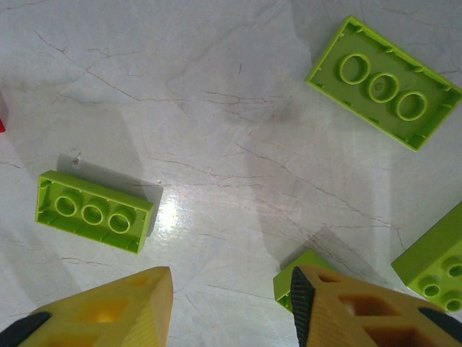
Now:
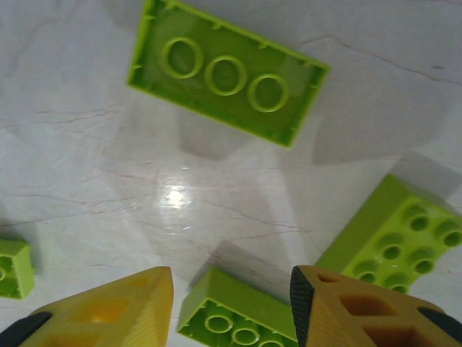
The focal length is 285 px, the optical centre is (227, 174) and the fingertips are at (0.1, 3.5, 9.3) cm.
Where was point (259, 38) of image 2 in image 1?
[419, 64]
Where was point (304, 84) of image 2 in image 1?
[439, 103]
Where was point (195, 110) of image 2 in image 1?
[353, 110]
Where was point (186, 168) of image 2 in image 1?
[314, 158]
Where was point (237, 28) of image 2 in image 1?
[404, 54]
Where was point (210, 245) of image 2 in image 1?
[311, 229]
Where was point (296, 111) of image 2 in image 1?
[426, 123]
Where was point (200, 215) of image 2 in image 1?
[311, 200]
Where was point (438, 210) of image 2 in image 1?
out of view
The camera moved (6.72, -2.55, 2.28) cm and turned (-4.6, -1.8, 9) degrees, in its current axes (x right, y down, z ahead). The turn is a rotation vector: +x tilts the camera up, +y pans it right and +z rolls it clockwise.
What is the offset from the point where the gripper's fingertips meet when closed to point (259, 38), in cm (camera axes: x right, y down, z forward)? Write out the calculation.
Same point in image 1: (419, 64)
Lens distortion: small
With the camera's turn undone = (419, 64) rotated by (4.6, 1.8, -9) degrees = (418, 2)
Disparity in x = 418 − 259 = 159 px
Pixels from centre = 418 − 227 = 191 px
Depth = (focal length × move right − pixels from centre × move ahead) ÷ disparity = (285 × 6.72 − 191 × 2.28) ÷ 159 = (1915.2 − 435.48) ÷ 159 = 1479.72 ÷ 159 = 9.3 cm
Right of the camera = (x − centre x) × depth ÷ focal length = (259 − 227) × 9.3 ÷ 285 = 1.0 cm
Down from the camera = (y − centre y) × depth ÷ focal length = (38 − 174) × 9.3 ÷ 285 = -4.4 cm
From the fingertips = (right, down, depth) − fingertips = (1.0, -4.4, 9.3) − (0.1, 3.5, 9.3) = (0.9, -7.9, 0.0) cm
Between the fingers? no
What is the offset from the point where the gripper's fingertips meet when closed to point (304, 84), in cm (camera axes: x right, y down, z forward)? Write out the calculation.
Same point in image 1: (439, 103)
Lens distortion: small
With the camera's turn undone = (439, 103) rotated by (4.6, 1.8, -9) degrees = (443, 41)
Disparity in x = 443 − 304 = 139 px
Pixels from centre = 443 − 227 = 216 px
Depth = (focal length × move right − pixels from centre × move ahead) ÷ disparity = (285 × 6.72 − 216 × 2.28) ÷ 139 = (1915.2 − 492.48) ÷ 139 = 1422.72 ÷ 139 = 10.2 cm
Right of the camera = (x − centre x) × depth ÷ focal length = (304 − 227) × 10.2 ÷ 285 = 2.8 cm
Down from the camera = (y − centre y) × depth ÷ focal length = (84 − 174) × 10.2 ÷ 285 = -3.2 cm
From the fingertips = (right, down, depth) − fingertips = (2.8, -3.2, 10.2) − (0.1, 3.5, 9.3) = (2.7, -6.7, 0.9) cm
Between the fingers? no
